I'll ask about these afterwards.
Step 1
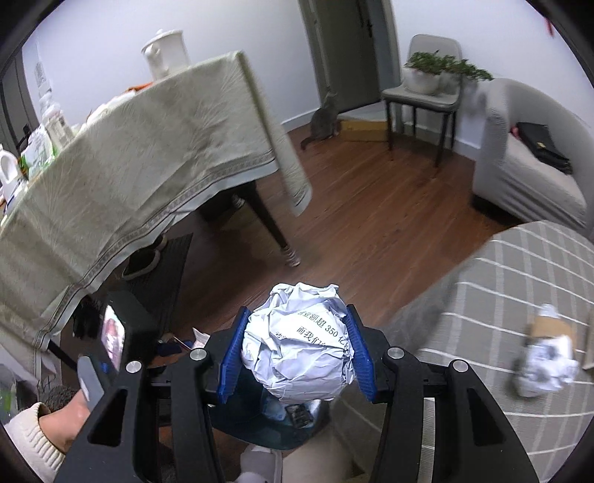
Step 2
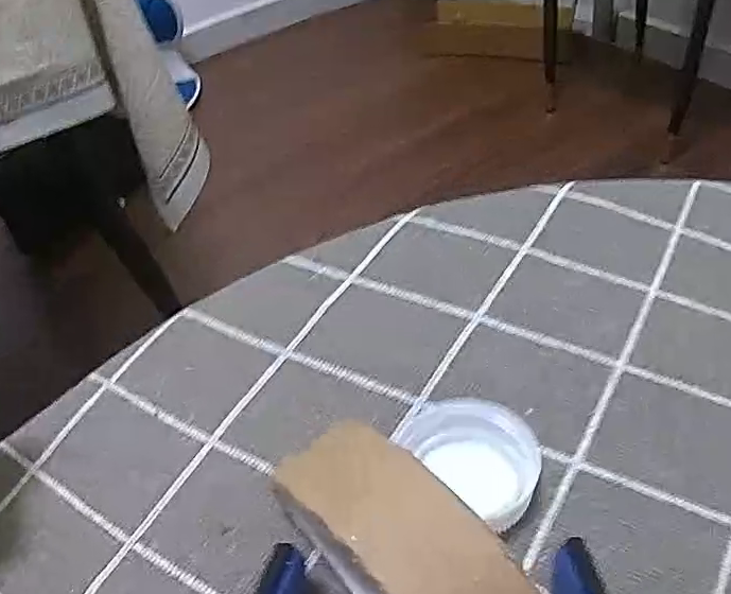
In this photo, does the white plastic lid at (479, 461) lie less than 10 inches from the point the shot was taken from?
yes
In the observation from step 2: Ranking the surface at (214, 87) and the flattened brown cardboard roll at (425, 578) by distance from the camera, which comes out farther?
surface at (214, 87)
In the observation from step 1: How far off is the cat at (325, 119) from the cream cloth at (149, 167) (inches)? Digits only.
59.0
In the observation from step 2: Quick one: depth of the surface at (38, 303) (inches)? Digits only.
43.0
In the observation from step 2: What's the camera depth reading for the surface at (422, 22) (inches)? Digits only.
73.5
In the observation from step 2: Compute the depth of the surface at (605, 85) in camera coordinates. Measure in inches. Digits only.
56.4
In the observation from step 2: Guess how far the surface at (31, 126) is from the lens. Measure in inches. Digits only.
20.8
